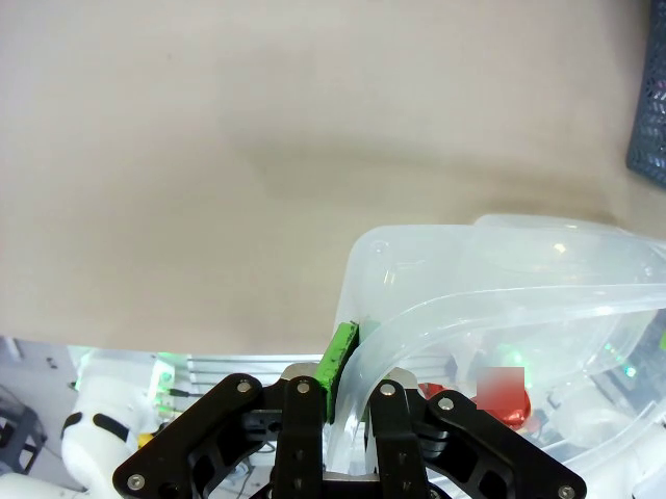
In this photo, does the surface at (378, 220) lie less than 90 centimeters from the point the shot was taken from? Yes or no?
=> yes
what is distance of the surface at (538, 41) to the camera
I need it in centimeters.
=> 31.4 centimeters
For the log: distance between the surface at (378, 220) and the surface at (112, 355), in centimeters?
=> 47.1 centimeters
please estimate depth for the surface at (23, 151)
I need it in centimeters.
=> 28.9 centimeters
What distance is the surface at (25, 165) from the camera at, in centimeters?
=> 29.7 centimeters
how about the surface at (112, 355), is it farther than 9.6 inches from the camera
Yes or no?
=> yes
